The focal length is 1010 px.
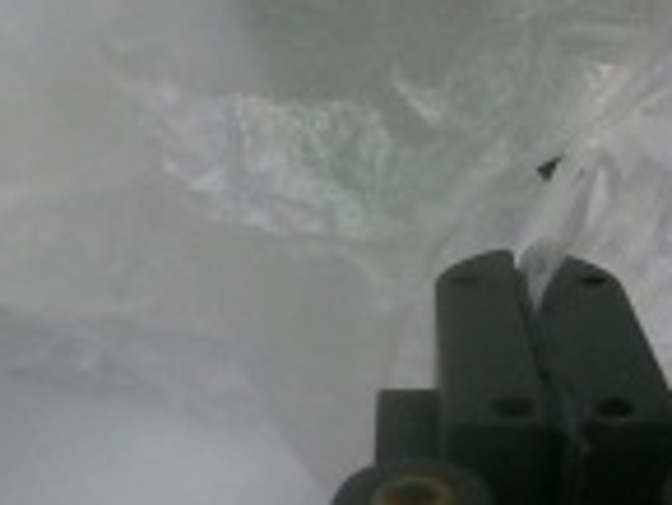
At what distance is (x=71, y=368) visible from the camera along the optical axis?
0.168 meters

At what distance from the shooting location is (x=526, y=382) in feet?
0.271

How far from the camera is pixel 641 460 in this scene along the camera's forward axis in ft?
0.245

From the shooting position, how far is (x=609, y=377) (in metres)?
0.082

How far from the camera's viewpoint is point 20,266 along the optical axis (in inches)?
6.56

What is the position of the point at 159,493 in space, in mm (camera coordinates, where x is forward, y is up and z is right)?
(170, -40, -29)

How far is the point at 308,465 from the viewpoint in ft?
0.570

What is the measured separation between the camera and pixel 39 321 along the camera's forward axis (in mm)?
166

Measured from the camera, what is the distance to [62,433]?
17.0 cm

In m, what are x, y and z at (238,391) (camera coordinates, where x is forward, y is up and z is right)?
(0.172, -0.024, -0.016)

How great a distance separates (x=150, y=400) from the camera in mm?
172
